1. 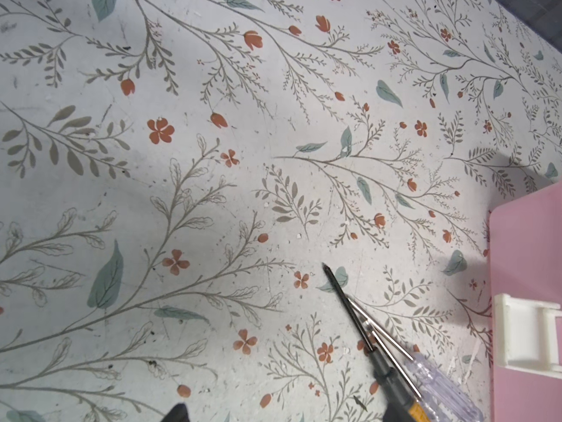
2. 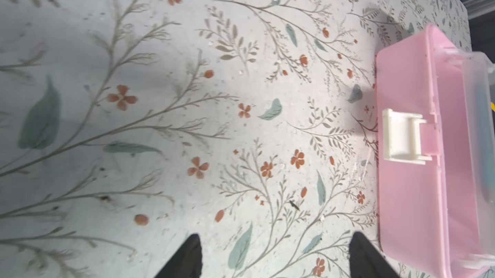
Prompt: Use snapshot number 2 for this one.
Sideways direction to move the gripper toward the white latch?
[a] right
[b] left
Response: a

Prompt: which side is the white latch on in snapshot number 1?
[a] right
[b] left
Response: a

